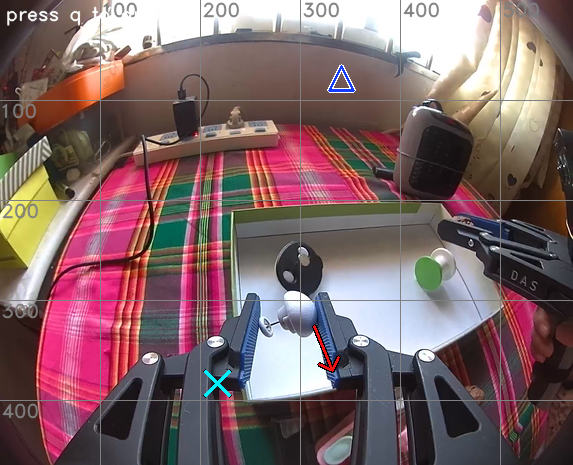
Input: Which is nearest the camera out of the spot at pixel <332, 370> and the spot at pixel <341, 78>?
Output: The spot at pixel <332, 370>
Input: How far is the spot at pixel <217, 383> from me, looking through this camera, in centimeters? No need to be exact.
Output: 6 cm
